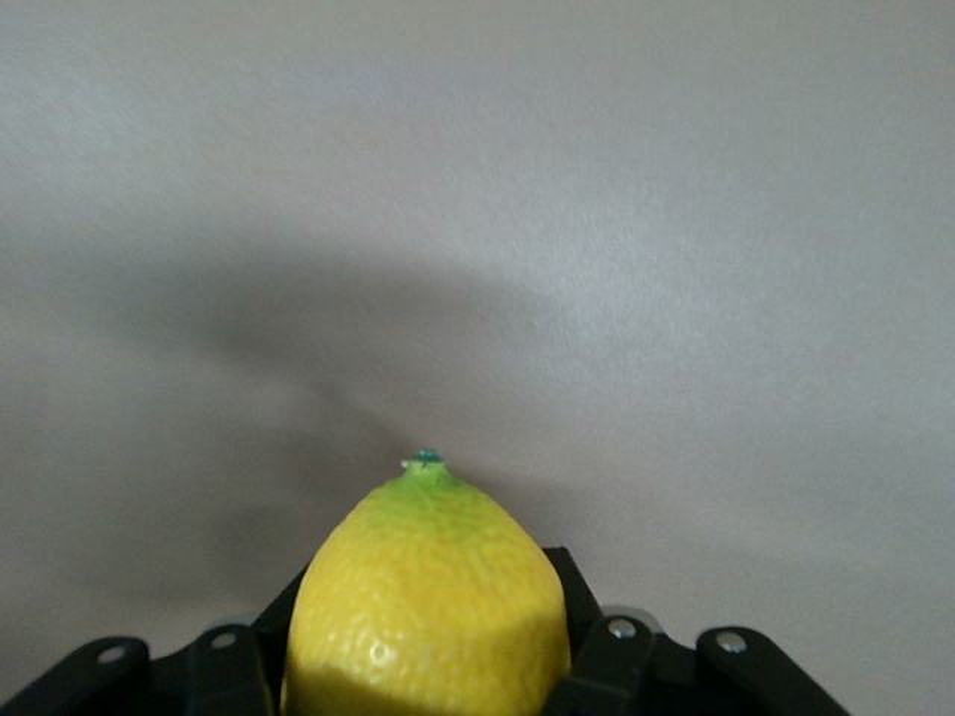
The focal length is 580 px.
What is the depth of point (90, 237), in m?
0.188
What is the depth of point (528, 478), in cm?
20.0
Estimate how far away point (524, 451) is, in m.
0.199
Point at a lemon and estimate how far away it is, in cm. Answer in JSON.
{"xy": [429, 610], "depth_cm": 9.5}
